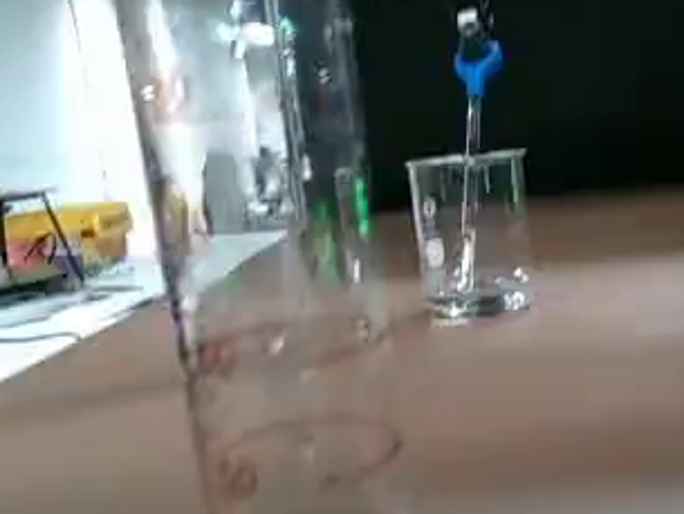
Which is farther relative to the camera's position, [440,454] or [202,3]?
[440,454]

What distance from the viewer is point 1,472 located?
45.5 centimetres

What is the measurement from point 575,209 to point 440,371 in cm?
88.0

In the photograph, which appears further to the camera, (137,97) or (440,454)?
(440,454)

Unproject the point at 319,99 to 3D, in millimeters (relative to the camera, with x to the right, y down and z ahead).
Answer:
(-3, -20, 117)

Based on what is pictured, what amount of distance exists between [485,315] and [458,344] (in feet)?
0.254

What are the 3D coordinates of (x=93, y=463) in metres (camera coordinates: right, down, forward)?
(-0.124, 0.104, 0.449)

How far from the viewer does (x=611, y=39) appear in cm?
155.4

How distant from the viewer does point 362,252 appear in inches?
4.88

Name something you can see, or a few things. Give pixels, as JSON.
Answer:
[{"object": "beaker", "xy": [472, 234]}, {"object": "pipette", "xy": [476, 104]}]

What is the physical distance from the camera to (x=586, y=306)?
0.640m

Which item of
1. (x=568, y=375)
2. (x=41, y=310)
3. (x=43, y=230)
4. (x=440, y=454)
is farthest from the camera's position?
(x=43, y=230)

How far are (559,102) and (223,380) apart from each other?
1.557m

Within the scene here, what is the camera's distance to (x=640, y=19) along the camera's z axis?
5.044 feet

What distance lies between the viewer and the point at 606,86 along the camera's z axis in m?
1.568

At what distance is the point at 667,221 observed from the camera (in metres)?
1.053

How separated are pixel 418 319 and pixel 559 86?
3.394ft

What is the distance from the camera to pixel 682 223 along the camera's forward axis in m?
1.012
